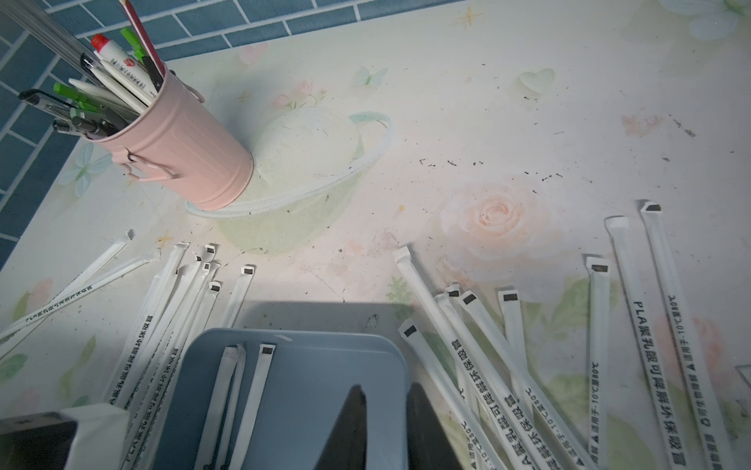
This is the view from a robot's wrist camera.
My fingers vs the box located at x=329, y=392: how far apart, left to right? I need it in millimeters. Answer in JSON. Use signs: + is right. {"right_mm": -43}
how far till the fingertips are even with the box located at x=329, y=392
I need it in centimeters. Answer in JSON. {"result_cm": 8.3}
